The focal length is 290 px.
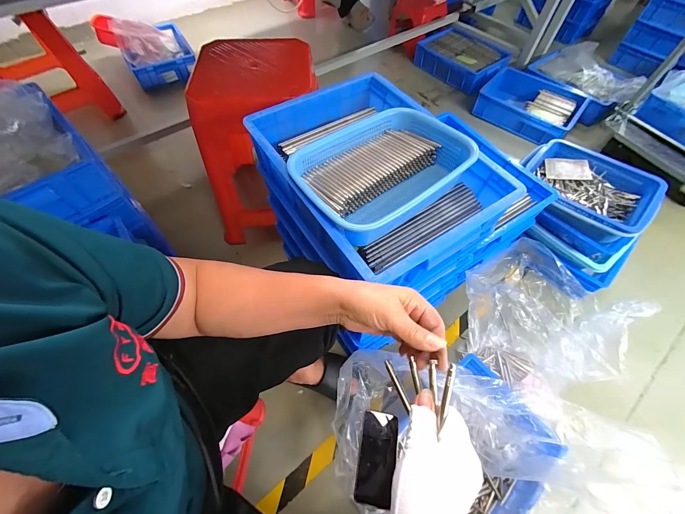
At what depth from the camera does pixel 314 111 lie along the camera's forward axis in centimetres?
58.5

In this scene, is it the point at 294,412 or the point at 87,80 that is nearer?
the point at 294,412

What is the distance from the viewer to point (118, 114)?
3.998 feet

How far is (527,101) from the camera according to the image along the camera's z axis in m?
1.313

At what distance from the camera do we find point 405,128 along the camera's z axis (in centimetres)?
55.3

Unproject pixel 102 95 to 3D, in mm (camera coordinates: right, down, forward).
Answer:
(-970, -652, 1176)

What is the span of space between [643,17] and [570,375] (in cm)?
198.3

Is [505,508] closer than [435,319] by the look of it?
No

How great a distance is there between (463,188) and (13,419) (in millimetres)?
569

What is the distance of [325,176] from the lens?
49.5cm

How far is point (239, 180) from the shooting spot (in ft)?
3.967

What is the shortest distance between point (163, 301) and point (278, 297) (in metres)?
0.117

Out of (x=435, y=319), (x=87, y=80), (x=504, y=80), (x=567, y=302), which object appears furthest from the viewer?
(x=504, y=80)

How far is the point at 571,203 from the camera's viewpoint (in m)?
0.766

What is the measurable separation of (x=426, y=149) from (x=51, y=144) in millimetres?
782

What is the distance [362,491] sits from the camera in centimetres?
56.0

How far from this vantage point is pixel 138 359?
23.4cm

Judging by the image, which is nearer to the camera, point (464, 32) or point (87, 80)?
point (87, 80)

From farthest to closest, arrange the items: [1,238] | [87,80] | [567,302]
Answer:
[87,80]
[567,302]
[1,238]

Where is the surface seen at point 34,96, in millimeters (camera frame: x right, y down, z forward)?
(-696, -363, 658)

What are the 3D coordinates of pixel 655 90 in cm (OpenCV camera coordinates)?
(110.2, -58.4, 102.5)

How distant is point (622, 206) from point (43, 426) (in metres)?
1.139

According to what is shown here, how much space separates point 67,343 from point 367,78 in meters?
0.630
